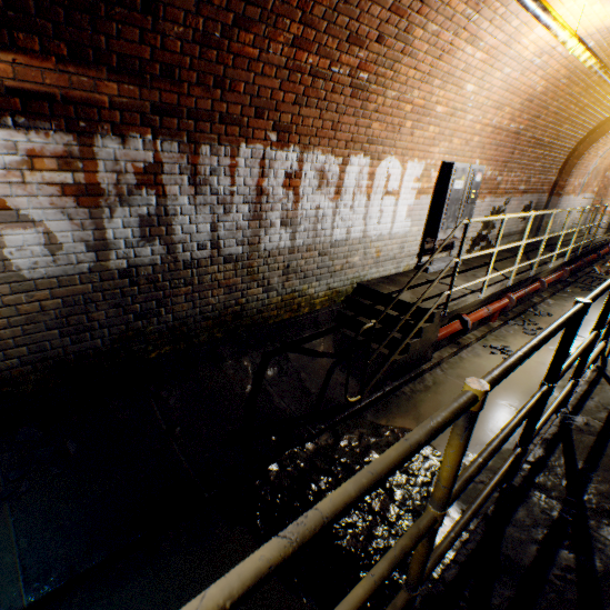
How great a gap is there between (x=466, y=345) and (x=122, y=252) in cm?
535

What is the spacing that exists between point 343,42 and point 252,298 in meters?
2.87

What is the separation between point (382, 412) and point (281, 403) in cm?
127

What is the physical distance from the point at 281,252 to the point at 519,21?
161 inches

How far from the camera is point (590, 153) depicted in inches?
452

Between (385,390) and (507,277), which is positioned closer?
(385,390)

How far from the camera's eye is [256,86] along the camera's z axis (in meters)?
3.44

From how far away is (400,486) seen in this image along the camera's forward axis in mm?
3233

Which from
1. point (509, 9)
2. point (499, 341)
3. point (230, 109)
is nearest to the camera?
point (230, 109)

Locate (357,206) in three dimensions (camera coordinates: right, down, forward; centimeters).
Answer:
(76, -142, 519)

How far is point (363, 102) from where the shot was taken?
4.39 meters

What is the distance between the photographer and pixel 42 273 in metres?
2.90

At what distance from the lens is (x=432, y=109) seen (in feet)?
17.2

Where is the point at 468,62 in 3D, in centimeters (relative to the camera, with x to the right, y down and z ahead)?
(219, -323, 486)

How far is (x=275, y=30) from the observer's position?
319 cm

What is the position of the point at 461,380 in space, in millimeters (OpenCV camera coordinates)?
(2298, 1112, 5174)

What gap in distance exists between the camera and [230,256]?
13.3 feet

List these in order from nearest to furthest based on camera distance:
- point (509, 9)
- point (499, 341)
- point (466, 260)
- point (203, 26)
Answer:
point (203, 26) → point (509, 9) → point (499, 341) → point (466, 260)

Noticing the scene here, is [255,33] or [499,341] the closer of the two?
[255,33]

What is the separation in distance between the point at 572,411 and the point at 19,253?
4694mm

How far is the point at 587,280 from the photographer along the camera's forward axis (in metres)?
10.9

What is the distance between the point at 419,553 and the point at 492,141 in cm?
772

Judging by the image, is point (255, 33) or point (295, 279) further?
point (295, 279)
